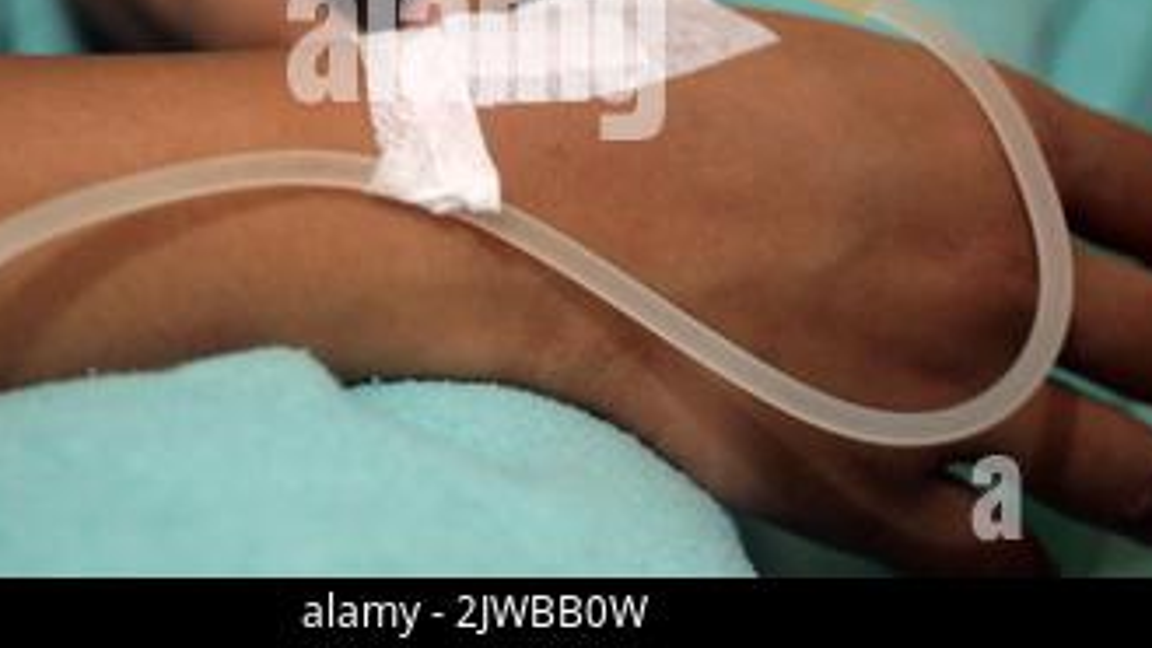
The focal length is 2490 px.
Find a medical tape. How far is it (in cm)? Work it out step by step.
Position in the image: (533, 71)
Opposite edges: (376, 134), (716, 1)
Span in pixels = √((716 − 376)² + (134 − 1)²) = 365 px
Physical span ≈ 4.5 cm
Depth = focal length × physical span ÷ span in pixels = 2490 × 4.5 ÷ 365 = 30.7 cm
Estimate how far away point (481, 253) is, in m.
0.304
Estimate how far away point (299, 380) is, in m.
0.290
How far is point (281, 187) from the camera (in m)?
0.302
